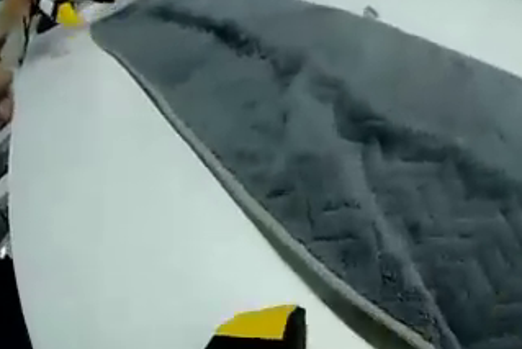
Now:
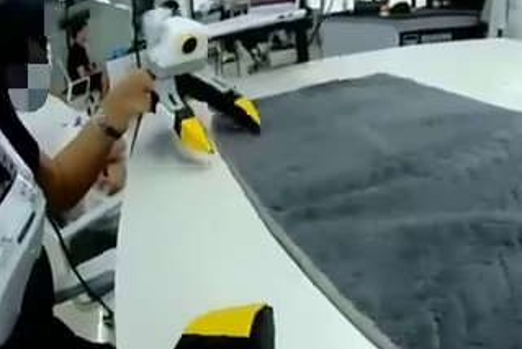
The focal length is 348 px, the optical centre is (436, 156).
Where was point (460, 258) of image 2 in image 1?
[241, 97]
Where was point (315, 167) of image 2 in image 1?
[158, 52]
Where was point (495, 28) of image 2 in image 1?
out of view
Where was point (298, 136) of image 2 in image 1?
[151, 33]
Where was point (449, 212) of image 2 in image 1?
[244, 71]
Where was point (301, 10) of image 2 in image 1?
out of view
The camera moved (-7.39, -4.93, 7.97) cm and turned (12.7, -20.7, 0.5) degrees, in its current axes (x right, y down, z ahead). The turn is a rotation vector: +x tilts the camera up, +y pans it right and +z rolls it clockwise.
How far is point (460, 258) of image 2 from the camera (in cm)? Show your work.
In image 1: (241, 97)
Lens distortion: too large to triangulate
Estimated depth ~ 20.7 cm
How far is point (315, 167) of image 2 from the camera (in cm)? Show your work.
In image 1: (158, 52)
Lens distortion: too large to triangulate
Estimated depth ~ 31.0 cm
